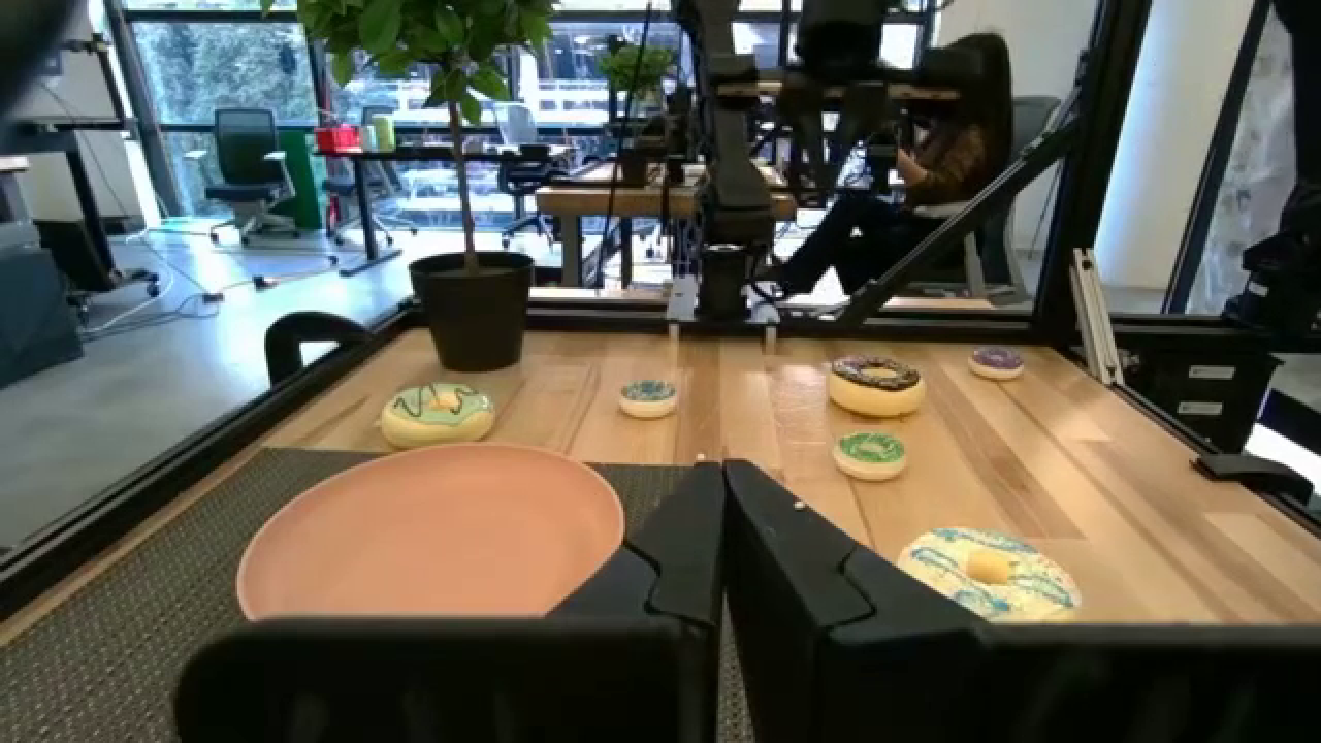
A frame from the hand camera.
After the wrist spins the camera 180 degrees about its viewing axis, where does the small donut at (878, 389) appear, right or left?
left
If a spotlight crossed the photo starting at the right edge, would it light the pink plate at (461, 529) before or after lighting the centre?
after
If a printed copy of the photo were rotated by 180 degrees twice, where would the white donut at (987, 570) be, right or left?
right
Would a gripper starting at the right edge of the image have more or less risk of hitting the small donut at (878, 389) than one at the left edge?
more
